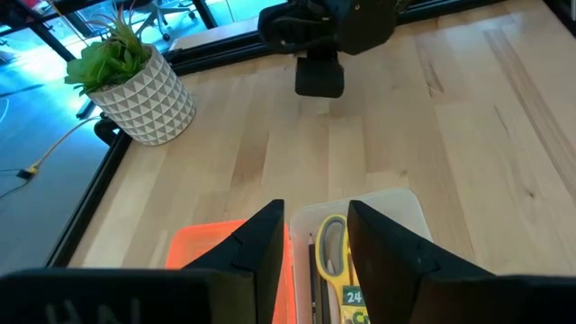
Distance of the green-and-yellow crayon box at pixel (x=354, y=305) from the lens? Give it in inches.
9.4in
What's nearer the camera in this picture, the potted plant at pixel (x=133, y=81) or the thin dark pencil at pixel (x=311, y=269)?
The thin dark pencil
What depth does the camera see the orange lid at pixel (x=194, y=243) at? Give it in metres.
0.335m
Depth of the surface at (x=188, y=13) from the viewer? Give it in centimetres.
313.2cm
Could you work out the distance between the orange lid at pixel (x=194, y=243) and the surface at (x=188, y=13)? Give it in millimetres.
3439mm
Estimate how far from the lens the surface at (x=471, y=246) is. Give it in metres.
0.280m
